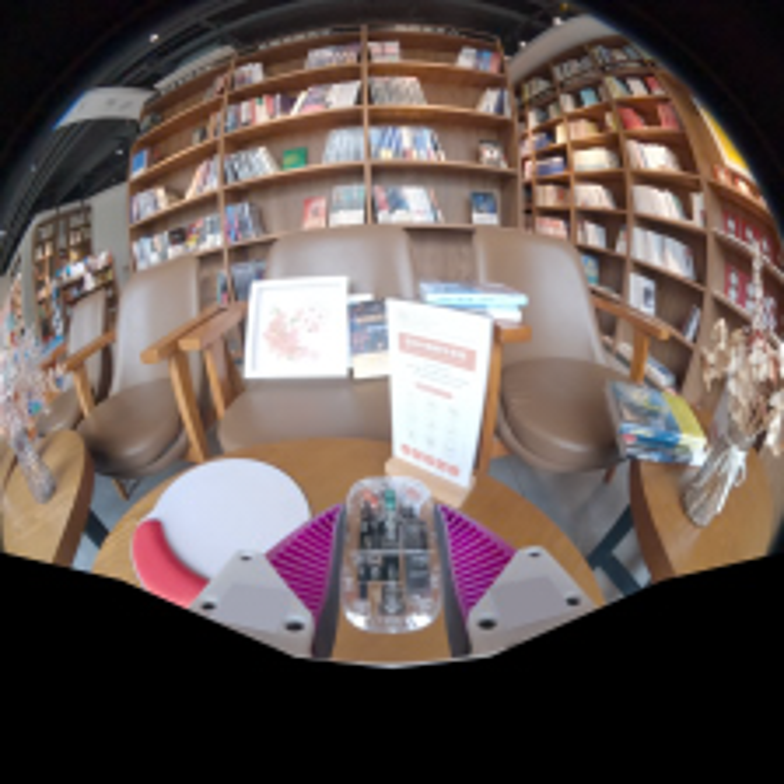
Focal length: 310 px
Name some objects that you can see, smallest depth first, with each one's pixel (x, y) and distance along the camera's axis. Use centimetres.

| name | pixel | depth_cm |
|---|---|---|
| white sign board | [439, 358] | 28.5 |
| round wooden side table | [327, 470] | 39.4 |
| book | [435, 292] | 61.4 |
| brown leather chair | [554, 418] | 63.8 |
| book | [369, 348] | 82.3 |
| white picture frame | [295, 327] | 83.5 |
| brown leather chair | [372, 260] | 86.2 |
| book | [292, 159] | 142.0 |
| book | [484, 204] | 157.6 |
| book | [313, 215] | 168.3 |

